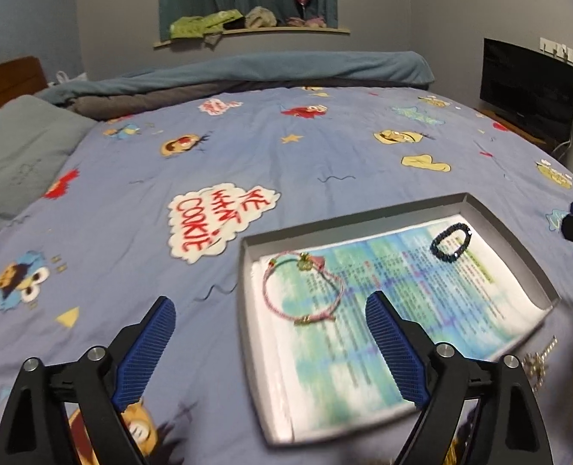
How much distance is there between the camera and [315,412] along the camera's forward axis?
156 millimetres

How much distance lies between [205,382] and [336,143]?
0.47m

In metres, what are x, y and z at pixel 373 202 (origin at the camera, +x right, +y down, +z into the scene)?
(0.116, -0.039, 0.338)

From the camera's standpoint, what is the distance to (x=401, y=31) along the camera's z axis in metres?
1.76

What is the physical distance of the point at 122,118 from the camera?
0.81 m

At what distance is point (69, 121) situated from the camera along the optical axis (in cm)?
65.7

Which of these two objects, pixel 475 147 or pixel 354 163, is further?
pixel 475 147

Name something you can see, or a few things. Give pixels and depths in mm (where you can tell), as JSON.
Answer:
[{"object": "pink cord bracelet", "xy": [302, 291]}, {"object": "TV", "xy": [529, 90]}, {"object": "blue cartoon bedspread", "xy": [228, 150], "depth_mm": 496}, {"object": "dark beaded bracelet", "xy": [452, 241]}, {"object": "shallow grey box tray", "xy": [248, 286], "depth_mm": 235}, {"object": "grey pillow", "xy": [10, 158]}]

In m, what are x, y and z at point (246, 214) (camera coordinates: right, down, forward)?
(-0.051, -0.023, 0.331)

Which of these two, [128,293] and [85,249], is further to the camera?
[85,249]

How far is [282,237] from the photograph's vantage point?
0.27 m

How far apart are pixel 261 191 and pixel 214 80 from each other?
77.7cm

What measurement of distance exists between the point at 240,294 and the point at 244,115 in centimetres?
59.8

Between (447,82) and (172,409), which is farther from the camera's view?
(447,82)

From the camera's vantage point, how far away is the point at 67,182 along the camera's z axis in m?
0.41

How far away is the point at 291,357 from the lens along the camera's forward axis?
19.3 centimetres

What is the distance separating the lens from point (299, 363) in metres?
0.19

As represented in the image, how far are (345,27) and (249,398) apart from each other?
249.5 cm
